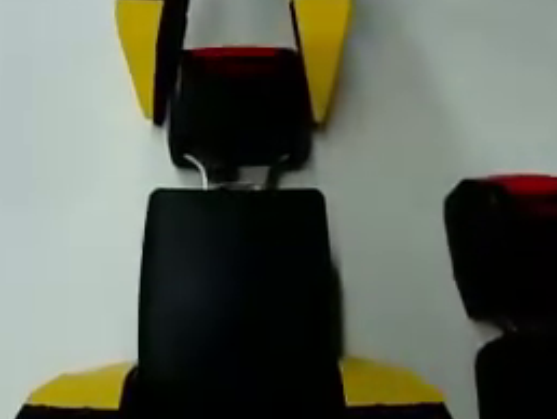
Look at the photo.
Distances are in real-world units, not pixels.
Between the point at (x=61, y=188) and the point at (x=162, y=359), the distance is nine centimetres.
Between the point at (x=527, y=16) and the point at (x=402, y=389), the distance is twenty-four centimetres.
The depth at the point at (x=80, y=33) is twenty centimetres.
Seen from the camera, the point at (x=61, y=188) lies at a depth of sixteen centimetres.
The point at (x=527, y=16) is at a depth of twenty-three centimetres.
The depth at the point at (x=454, y=124) is eighteen centimetres.
For the point at (x=391, y=154) versus the point at (x=162, y=359), the deeper object is the point at (x=391, y=154).
